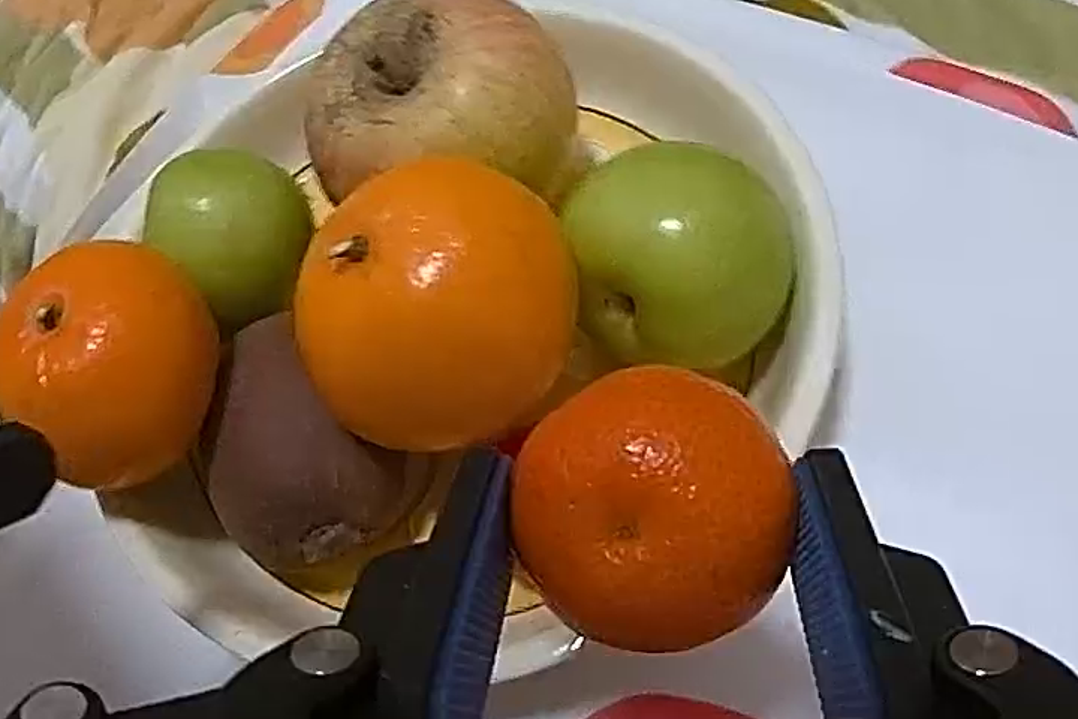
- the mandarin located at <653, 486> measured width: 3 centimetres
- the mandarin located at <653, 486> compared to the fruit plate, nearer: the mandarin
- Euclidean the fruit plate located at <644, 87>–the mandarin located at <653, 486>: 17 centimetres
